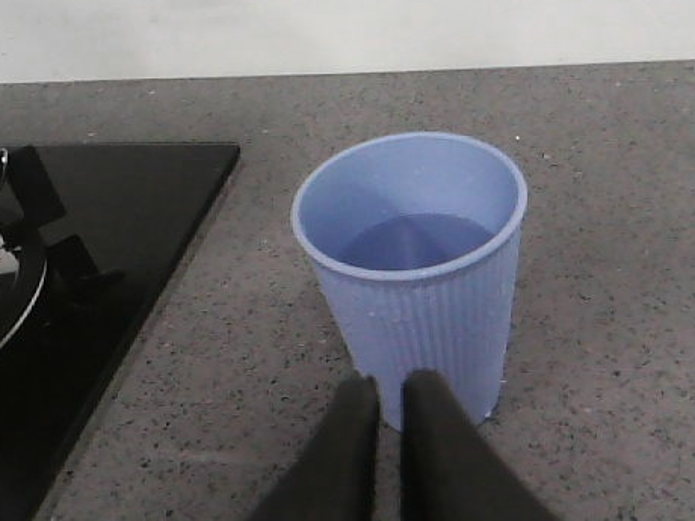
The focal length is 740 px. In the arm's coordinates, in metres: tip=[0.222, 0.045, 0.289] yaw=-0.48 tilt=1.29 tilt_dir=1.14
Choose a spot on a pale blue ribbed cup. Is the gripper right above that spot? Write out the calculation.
Pale blue ribbed cup: pixel (407, 222)
Where the gripper would land: (398, 429)
Offset right in the image ≈ -0.007 m
Offset up in the image ≈ 0.172 m
Image right, in the arm's axes = (cos(yaw), sin(yaw)) = (cos(-0.48), sin(-0.48)) = (0.887, -0.462)
Image up, in the arm's axes = (-sin(yaw), cos(yaw)) = (0.462, 0.887)
Move = offset right * image right + offset up * image up = -0.007 * (0.887, -0.462) + 0.172 * (0.462, 0.887) = (0.073, 0.156) m
Goal = tip + move = (0.222, 0.045) + (0.073, 0.156) = (0.295, 0.201) m
Length of the move = sqrt(0.073^2 + 0.156^2) = 0.172 m
Lined up (within 0.02 m)? 0.172 >= 0.02, so no
